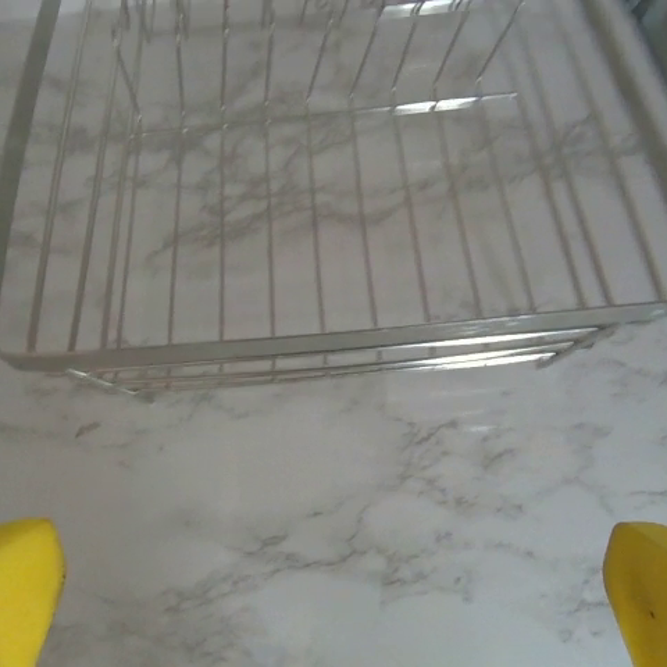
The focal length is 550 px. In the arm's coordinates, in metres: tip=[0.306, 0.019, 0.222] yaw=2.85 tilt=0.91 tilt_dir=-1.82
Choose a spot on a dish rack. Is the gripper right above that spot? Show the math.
Dish rack: pixel (264, 191)
Where the gripper would land: (358, 597)
Error right in the image ≈ -0.062 m
Error up in the image ≈ 0.264 m
Image right, in the arm's axes = (cos(yaw), sin(yaw)) = (cos(2.85), sin(2.85)) = (-0.958, 0.287)
Image up, in the arm's axes = (-sin(yaw), cos(yaw)) = (-0.287, -0.958)
Move = error right × image right + error up × image up = -0.062 × (-0.958, 0.287) + 0.264 × (-0.287, -0.958) = (-0.016, -0.271) m
New position = tip + move = (0.306, 0.019) + (-0.016, -0.271) = (0.290, -0.252) m
Distance to move = √((-0.016)² + (-0.271)²) = 0.271 m
Lined up (within 0.02 m)? 0.271 ≥ 0.02, so no
